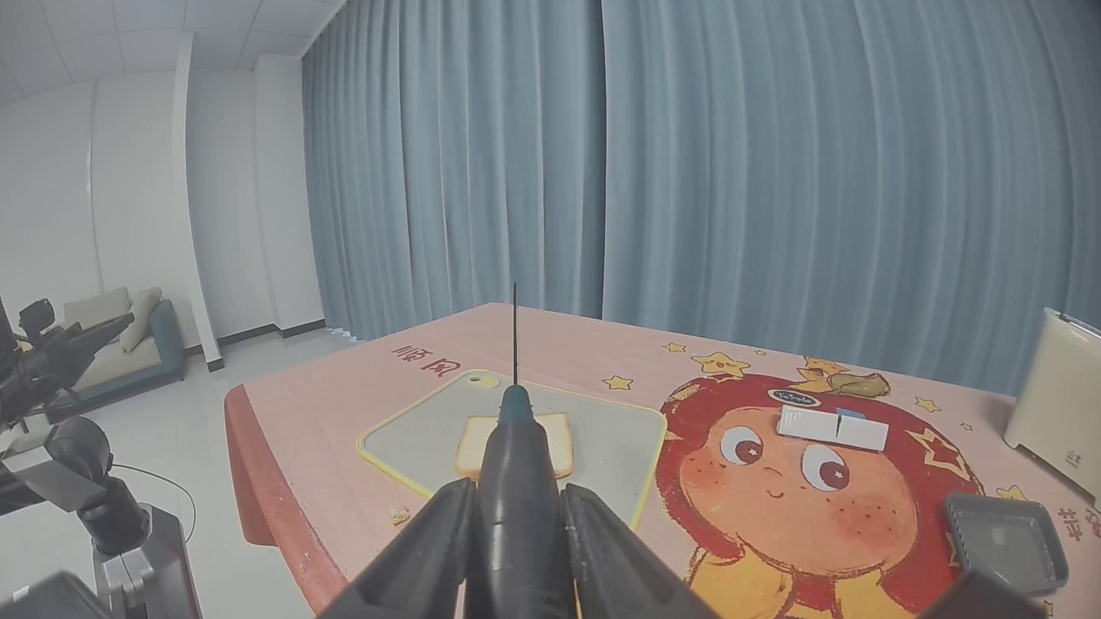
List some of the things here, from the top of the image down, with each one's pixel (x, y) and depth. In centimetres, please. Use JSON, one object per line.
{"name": "white rectangular box", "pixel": [815, 425], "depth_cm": 24.4}
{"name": "cutting board", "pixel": [616, 446], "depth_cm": 27.8}
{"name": "bread slice", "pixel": [471, 448], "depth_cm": 26.5}

